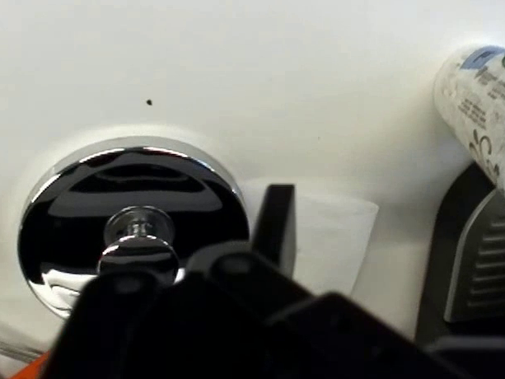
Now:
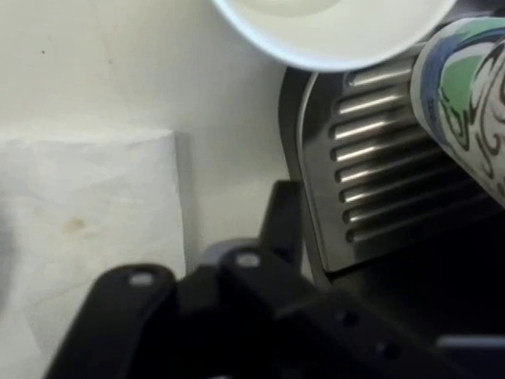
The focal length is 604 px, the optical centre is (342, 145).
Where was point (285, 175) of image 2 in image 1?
[427, 245]
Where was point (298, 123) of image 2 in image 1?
[467, 223]
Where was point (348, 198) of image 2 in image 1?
[477, 278]
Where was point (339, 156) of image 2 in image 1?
[482, 252]
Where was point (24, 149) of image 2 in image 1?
hidden
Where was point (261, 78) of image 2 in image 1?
[438, 181]
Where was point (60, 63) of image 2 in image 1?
[327, 148]
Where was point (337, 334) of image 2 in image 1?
on the gripper
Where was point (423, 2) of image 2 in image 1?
out of view
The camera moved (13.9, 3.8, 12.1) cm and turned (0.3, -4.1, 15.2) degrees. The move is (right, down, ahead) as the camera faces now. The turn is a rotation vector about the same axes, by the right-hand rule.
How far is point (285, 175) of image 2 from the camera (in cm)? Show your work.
In image 1: (427, 245)
Lens distortion: small
With the camera's turn undone = (427, 245) rotated by (-0.3, 4.1, -15.2) degrees = (495, 218)
Parallax in x = 495 - 285 = 210 px
Pixels from centre = 495 - 342 = 153 px
Depth = (focal length * move right - pixels from centre * move ahead) / parallax = (604 * 13.9 - 153 * 12.1) / 210 = (8395.6 - 1851.3) / 210 = 6544.3 / 210 = 31.2 cm
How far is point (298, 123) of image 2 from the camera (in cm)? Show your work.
In image 1: (467, 223)
Lens distortion: small
With the camera's turn undone = (467, 223) rotated by (-0.3, 4.1, -15.2) degrees = (529, 186)
Parallax in x = 529 - 298 = 231 px
Pixels from centre = 529 - 342 = 187 px
Depth = (focal length * move right - pixels from centre * move ahead) / parallax = (604 * 13.9 - 187 * 12.1) / 231 = (8395.6 - 2262.7) / 231 = 6132.9 / 231 = 26.5 cm
